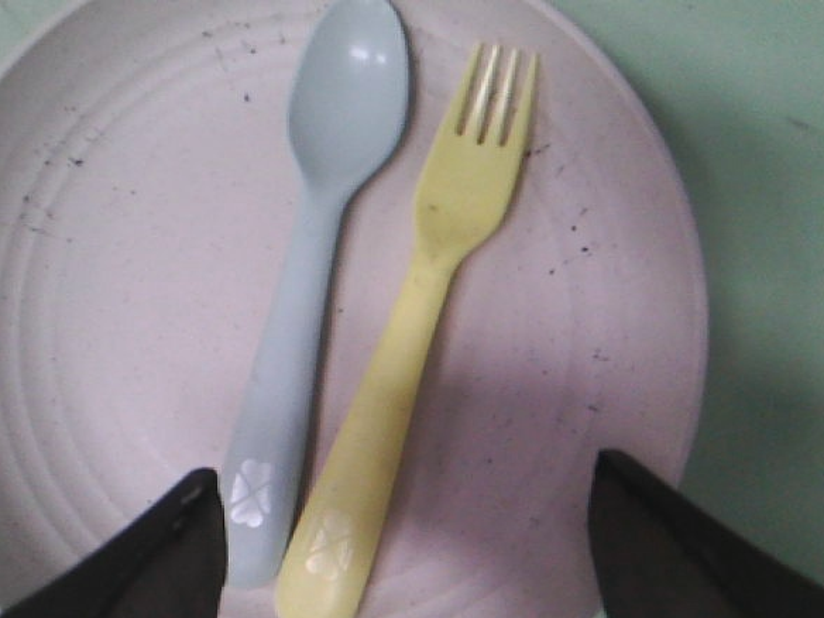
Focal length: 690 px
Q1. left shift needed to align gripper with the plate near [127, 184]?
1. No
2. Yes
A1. 2.

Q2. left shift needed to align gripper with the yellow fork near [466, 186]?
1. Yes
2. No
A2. 2.

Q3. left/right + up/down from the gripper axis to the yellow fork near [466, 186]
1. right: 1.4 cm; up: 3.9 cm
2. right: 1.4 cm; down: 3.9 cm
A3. 1.

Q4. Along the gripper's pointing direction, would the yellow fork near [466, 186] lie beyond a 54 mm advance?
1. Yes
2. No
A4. 1.

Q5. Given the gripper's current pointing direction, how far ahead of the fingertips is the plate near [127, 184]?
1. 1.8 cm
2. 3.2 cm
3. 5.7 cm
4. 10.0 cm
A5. 4.

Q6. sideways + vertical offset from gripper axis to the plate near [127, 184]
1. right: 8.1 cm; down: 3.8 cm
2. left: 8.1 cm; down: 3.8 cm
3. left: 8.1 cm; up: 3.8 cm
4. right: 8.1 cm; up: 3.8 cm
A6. 3.

